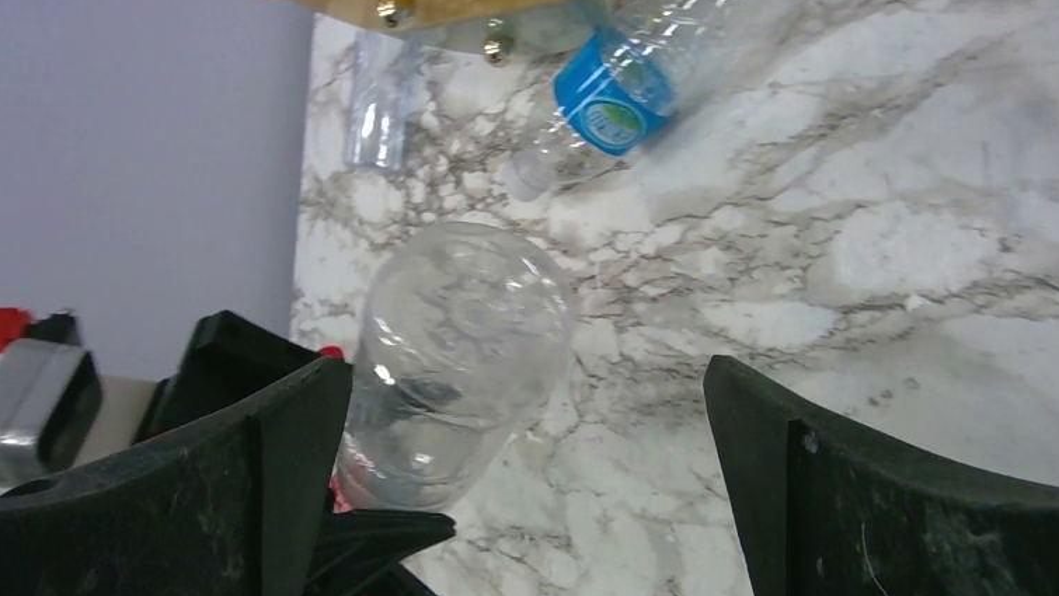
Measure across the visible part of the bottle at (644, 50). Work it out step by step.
True size: about 6.6 cm
Edges: (618, 12), (683, 107)
Size in the image = sqrt((683 - 618)^2 + (107 - 12)^2) = 115 px
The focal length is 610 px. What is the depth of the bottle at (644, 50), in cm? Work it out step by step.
Depth = focal length * true size / size in the image = 610 * 6.6 / 115 = 35.0 cm
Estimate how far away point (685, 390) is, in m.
0.362
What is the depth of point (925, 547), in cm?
6.3
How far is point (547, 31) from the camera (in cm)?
37.6
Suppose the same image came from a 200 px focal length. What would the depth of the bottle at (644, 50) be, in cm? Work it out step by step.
Depth = focal length * true size / size in the image = 200 * 6.6 / 115 = 11.5 cm
